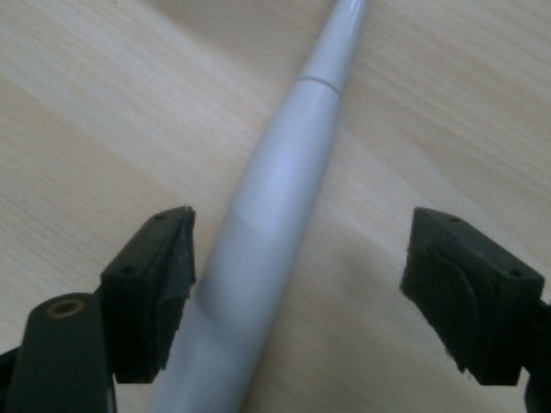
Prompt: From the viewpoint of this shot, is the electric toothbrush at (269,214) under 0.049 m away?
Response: No

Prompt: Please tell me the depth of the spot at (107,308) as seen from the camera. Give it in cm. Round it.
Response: Measured from the camera, the spot at (107,308) is 6 cm away.

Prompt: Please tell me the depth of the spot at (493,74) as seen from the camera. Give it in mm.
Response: The spot at (493,74) has a depth from the camera of 144 mm.

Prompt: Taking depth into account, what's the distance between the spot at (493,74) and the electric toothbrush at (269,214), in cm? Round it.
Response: The direct distance between the spot at (493,74) and the electric toothbrush at (269,214) works out to 10 cm.

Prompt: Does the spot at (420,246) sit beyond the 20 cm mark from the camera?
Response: No

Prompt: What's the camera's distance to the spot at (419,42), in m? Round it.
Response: The spot at (419,42) has a depth from the camera of 0.14 m.

